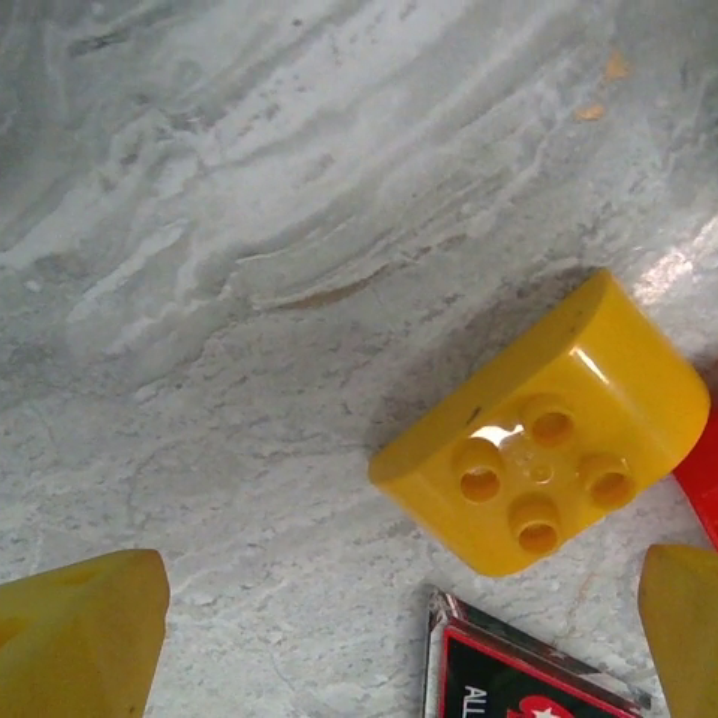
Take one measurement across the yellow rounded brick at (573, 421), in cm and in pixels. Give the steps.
Physical span ≈ 5.7 cm
Edges: (436, 535), (669, 343)
Span in the image = √((669 − 436)² + (535 − 343)²) = 302 px
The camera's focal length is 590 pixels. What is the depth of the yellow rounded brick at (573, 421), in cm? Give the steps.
Distance from the camera = focal length × physical span / span in the image = 590 × 5.7 / 302 = 11.1 cm
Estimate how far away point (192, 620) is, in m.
0.15
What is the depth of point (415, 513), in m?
0.12
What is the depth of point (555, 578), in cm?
13.9
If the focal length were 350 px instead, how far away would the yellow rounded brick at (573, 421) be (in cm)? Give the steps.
Distance from the camera = focal length × physical span / span in the image = 350 × 5.7 / 302 = 6.6 cm
